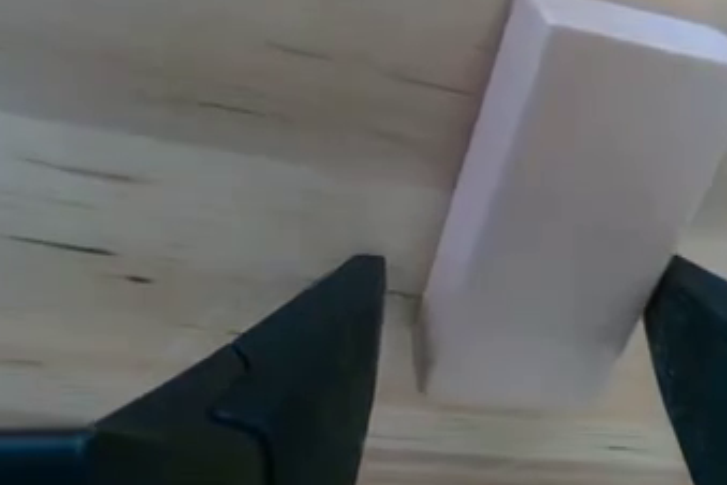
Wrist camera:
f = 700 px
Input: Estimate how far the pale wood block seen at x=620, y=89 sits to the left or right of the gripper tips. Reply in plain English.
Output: Lining my fingers up with the pale wood block seen at x=620, y=89 takes a sideways move of 0.009 m right.
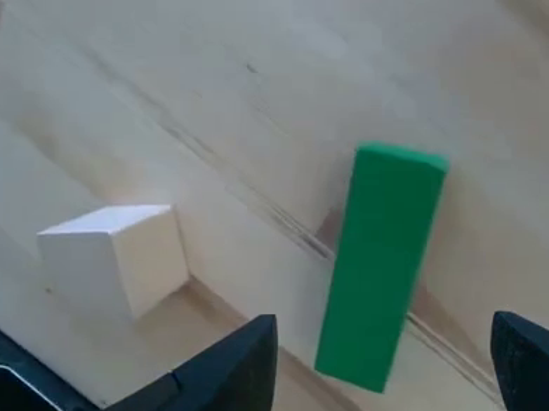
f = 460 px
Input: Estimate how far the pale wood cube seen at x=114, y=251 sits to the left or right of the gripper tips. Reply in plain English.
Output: Lining my fingers up with the pale wood cube seen at x=114, y=251 takes a sideways move of 0.081 m left.
